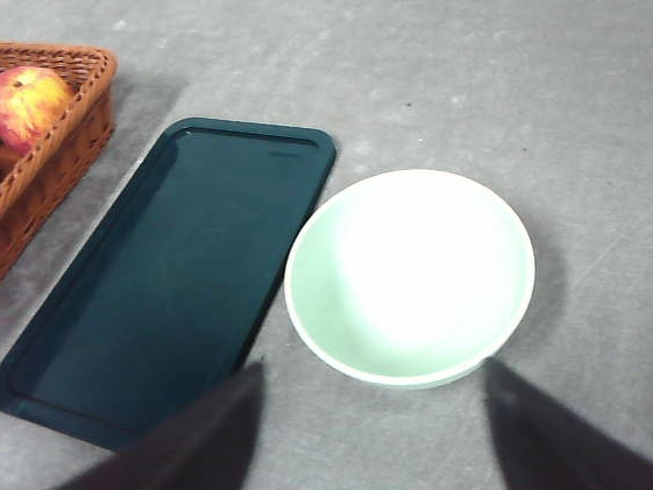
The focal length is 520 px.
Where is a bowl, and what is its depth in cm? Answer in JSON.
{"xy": [410, 275], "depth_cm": 34.9}
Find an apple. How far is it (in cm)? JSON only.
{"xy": [29, 97], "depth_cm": 41.8}
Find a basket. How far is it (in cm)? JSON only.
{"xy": [37, 182], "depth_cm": 40.5}
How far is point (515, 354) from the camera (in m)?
0.306
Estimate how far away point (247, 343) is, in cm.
33.5
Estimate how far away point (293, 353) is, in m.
0.330
